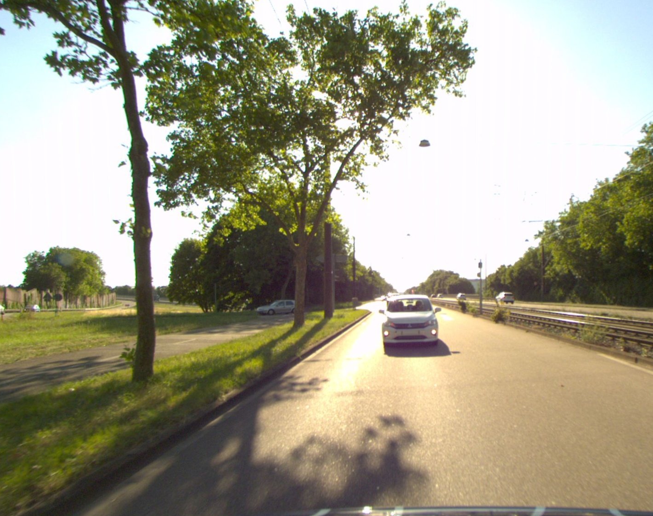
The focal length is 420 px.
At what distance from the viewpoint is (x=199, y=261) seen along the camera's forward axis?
65419 millimetres

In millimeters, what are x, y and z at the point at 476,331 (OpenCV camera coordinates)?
(6077, 2927, 15744)

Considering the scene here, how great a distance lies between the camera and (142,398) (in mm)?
6613

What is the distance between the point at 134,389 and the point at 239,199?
519 inches

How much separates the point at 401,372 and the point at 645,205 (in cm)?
4037

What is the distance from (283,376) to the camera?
8.55 metres

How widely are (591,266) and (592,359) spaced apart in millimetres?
49727

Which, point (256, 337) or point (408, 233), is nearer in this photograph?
point (256, 337)

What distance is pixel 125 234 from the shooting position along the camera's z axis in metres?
7.19

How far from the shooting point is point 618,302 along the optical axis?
4382 cm

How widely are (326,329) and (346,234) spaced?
60438 millimetres

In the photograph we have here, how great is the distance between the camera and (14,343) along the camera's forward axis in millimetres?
16820

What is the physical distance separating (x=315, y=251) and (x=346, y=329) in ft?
109

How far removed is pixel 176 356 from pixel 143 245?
21.7 ft

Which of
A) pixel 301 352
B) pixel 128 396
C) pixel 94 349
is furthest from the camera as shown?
pixel 94 349

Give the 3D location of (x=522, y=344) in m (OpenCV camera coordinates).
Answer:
(5.83, 2.54, 11.37)

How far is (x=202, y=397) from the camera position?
20.9ft

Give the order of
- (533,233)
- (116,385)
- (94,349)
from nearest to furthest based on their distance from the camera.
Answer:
(116,385) < (94,349) < (533,233)

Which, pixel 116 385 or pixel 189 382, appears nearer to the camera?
pixel 189 382

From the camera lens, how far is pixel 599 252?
52349 millimetres

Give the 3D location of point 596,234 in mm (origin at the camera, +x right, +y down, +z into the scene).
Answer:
(30699, -2769, 43192)

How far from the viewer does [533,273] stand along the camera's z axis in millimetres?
72724

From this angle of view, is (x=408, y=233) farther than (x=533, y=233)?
No
